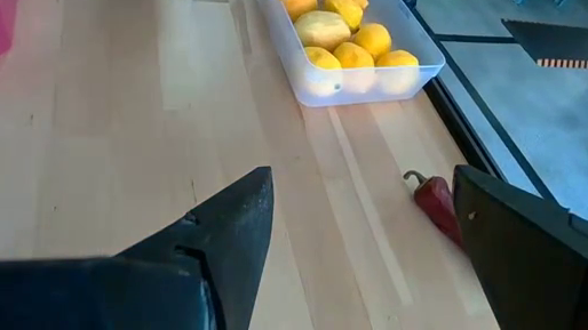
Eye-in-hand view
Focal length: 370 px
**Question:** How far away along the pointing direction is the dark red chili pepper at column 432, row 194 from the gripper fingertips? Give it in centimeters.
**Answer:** around 22.1 cm

